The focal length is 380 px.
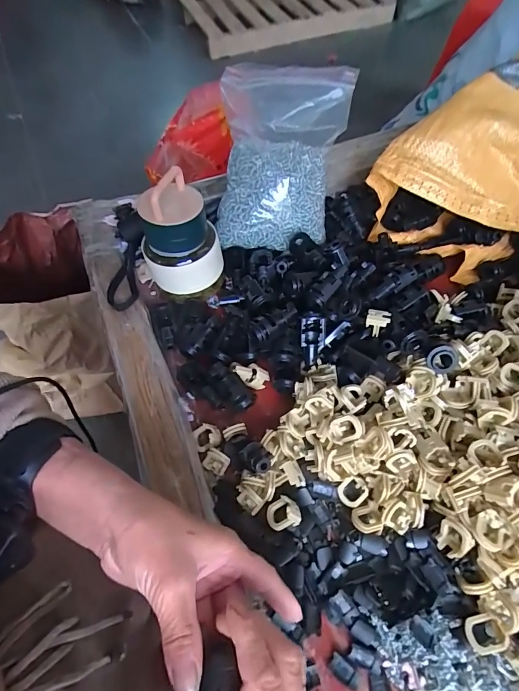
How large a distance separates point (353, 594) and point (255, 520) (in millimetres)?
92

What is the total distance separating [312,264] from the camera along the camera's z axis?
15.84 inches

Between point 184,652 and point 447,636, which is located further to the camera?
point 447,636

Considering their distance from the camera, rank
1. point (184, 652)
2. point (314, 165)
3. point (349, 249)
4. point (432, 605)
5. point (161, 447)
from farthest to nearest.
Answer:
point (349, 249) > point (314, 165) > point (161, 447) > point (432, 605) > point (184, 652)

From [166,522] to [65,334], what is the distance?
21.93 inches

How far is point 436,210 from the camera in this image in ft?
1.56

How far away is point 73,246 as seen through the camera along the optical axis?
889 mm

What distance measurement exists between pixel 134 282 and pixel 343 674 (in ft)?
1.32

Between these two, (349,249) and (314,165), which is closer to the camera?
(314,165)

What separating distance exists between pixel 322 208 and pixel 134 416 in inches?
12.16

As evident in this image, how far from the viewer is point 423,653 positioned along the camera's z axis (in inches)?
10.48

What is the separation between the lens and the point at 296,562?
29.4 centimetres

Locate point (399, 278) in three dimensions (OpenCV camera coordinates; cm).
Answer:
(14.9, -7.1, 39.5)

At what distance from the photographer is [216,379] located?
36.7cm

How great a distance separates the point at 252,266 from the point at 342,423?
0.668 feet

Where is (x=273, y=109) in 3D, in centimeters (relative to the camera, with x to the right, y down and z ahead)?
(1.7, -27.3, 43.7)

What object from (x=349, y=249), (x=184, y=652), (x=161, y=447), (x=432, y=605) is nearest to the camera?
(x=184, y=652)

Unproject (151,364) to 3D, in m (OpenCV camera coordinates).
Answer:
(-0.107, 0.019, 0.383)

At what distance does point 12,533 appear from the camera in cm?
23.4

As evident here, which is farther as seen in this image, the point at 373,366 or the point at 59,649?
the point at 373,366

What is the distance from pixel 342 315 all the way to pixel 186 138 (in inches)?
22.12

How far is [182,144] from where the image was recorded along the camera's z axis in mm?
735

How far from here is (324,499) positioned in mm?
325
